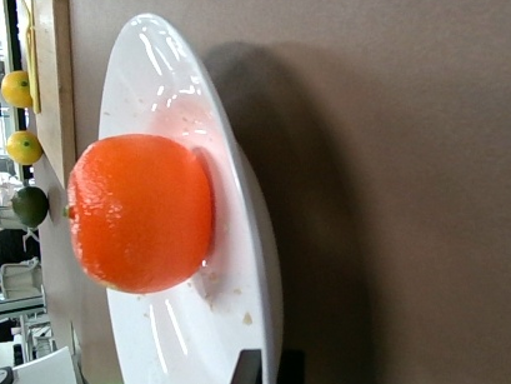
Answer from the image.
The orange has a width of 6 cm.
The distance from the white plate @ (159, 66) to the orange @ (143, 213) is 7 cm.
